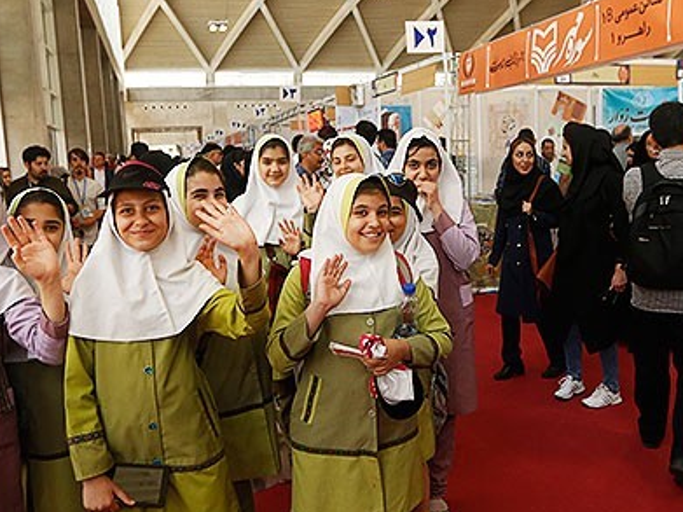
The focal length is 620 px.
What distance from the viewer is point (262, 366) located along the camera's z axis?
2.31 meters

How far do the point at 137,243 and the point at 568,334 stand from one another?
3338 millimetres

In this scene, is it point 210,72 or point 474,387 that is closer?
point 474,387

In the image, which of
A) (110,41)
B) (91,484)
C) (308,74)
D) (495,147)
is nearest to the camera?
(91,484)

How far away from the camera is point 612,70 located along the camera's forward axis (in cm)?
902

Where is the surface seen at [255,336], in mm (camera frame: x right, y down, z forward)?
(-304, 288, 2243)

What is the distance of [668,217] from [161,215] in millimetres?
2359

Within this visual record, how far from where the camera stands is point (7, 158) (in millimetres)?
7727

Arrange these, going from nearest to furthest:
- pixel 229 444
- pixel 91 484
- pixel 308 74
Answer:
pixel 91 484
pixel 229 444
pixel 308 74

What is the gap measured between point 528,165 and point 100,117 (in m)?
13.4

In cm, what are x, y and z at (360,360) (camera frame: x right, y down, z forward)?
(6, 33, 195)

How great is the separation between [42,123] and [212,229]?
687cm

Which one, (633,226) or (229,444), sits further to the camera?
(633,226)

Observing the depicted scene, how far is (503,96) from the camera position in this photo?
30.6 feet

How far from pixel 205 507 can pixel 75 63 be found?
462 inches

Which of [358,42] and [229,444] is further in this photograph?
[358,42]

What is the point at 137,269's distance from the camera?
186cm

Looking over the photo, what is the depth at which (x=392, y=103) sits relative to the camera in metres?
9.80

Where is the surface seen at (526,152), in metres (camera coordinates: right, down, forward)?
(1.24, -0.69, 4.13)

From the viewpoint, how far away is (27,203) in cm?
198

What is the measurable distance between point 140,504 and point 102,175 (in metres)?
12.5

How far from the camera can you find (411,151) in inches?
112

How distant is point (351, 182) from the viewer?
2.01 metres
